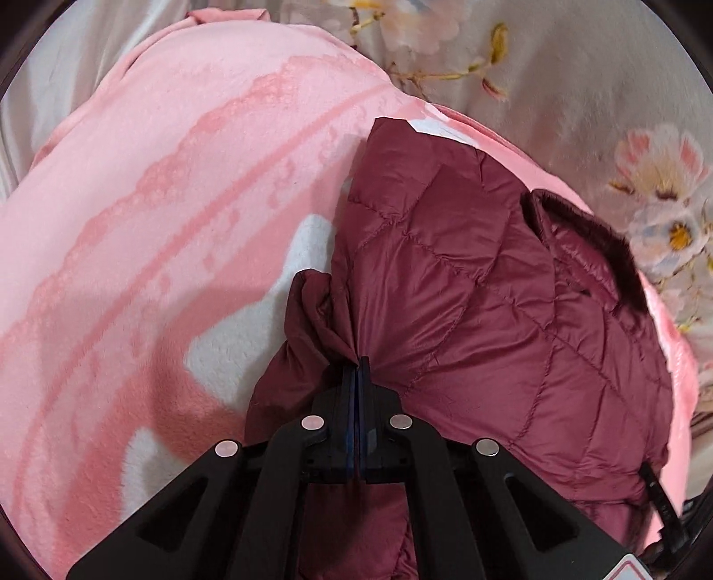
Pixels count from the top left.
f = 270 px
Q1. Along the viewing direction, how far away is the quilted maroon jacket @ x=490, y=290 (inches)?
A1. 5.8 inches

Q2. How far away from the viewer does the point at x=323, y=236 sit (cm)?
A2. 16.3 centimetres

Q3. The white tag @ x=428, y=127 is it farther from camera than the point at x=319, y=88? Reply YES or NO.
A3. YES

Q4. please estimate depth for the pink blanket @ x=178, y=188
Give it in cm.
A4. 14.4 centimetres

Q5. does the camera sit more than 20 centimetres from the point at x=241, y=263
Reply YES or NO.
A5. NO

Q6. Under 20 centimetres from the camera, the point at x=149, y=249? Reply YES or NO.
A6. YES

